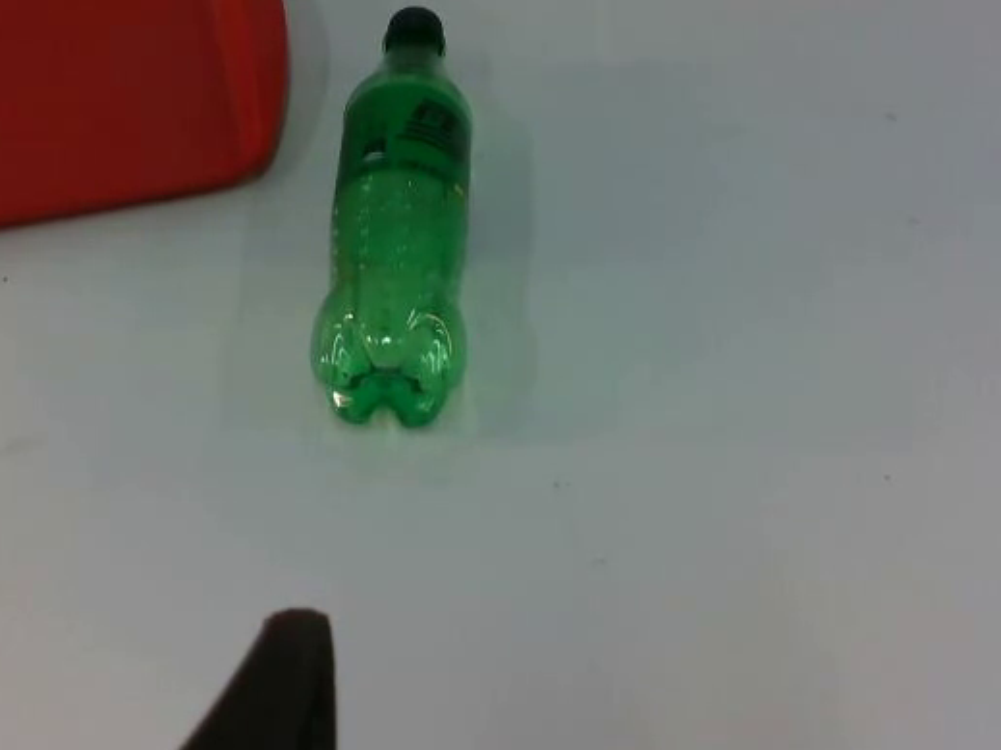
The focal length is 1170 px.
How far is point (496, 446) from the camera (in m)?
0.477
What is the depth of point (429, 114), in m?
0.523
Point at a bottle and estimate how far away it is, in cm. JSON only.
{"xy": [390, 328], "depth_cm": 45.4}
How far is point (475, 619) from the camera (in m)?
0.428
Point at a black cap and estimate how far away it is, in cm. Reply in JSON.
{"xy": [415, 26], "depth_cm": 59.5}
